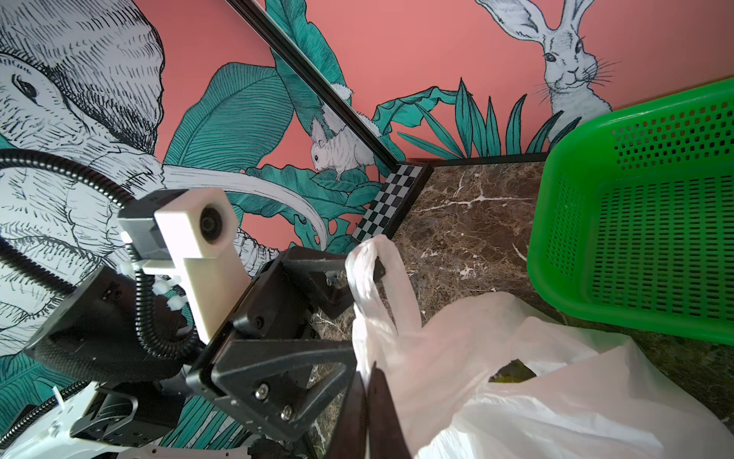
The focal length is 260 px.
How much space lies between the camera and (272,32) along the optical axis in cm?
64.3

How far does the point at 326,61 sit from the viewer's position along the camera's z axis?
0.656m

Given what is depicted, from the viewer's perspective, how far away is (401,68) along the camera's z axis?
1.800ft

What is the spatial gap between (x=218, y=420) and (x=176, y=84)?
0.828m

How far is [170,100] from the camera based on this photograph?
565 millimetres

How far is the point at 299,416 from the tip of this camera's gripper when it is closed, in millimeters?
79

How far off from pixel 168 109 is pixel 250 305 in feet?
2.025

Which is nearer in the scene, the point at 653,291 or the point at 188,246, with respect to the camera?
the point at 188,246

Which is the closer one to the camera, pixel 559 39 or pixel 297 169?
pixel 559 39

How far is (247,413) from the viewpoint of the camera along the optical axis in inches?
5.41

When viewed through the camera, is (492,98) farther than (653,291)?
Yes

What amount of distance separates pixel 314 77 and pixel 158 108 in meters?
0.378

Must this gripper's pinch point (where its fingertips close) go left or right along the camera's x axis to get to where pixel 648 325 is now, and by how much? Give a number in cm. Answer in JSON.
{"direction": "right", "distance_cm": 26.1}

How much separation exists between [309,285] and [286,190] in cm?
57.5

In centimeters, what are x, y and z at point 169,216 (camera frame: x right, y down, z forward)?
(-9.4, -0.9, 12.4)

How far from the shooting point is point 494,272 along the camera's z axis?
1.508ft

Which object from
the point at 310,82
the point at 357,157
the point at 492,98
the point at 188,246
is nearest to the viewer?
the point at 188,246

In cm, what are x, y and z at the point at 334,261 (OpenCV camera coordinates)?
(-2.1, 1.7, 18.5)

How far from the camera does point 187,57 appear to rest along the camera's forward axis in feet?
1.879

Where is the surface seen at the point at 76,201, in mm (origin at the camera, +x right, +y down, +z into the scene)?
(-568, -64, 509)

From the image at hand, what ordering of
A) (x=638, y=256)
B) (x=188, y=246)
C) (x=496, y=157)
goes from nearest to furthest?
(x=188, y=246) → (x=638, y=256) → (x=496, y=157)

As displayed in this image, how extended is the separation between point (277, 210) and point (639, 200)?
72.6 cm

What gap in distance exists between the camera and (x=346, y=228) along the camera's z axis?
85.2 cm

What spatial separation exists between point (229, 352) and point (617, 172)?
0.529 metres

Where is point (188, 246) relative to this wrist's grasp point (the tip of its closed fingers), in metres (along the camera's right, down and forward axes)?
(-0.091, -0.045, 0.037)

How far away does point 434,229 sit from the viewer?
613 millimetres

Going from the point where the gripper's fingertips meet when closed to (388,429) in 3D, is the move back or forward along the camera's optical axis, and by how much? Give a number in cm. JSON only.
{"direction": "back", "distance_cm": 3.0}
